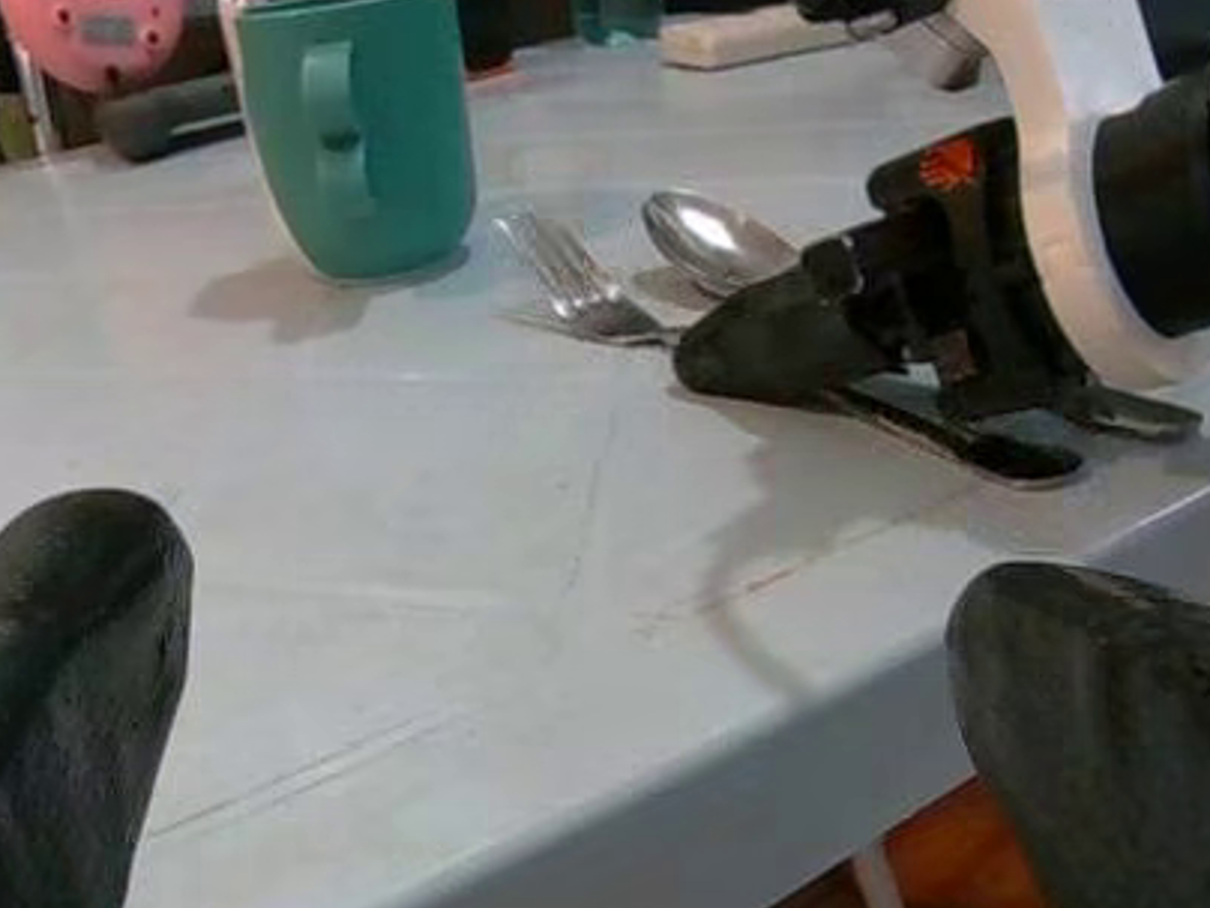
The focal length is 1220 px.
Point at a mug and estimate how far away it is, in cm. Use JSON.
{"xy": [351, 73], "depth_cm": 38.6}
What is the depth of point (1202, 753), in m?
0.071
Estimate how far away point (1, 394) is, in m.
0.394
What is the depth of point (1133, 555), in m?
0.232
